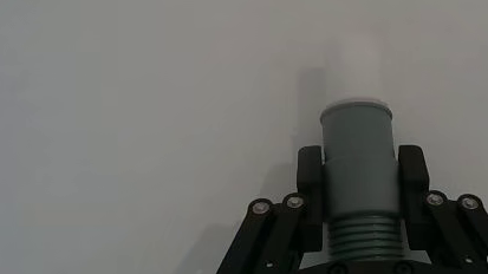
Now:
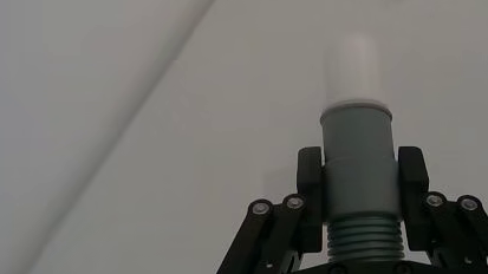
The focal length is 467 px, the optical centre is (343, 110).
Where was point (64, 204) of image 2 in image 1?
out of view
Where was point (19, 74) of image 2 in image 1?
out of view
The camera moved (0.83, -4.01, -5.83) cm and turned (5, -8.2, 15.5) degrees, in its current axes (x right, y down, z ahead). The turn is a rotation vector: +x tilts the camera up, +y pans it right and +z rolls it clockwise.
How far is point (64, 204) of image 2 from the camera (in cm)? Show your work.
In image 1: out of view, so can't triangulate
Estimated depth ≈ 22.9 cm
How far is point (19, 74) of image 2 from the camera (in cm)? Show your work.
In image 1: out of view, so can't triangulate
Estimated depth ≈ 21.8 cm
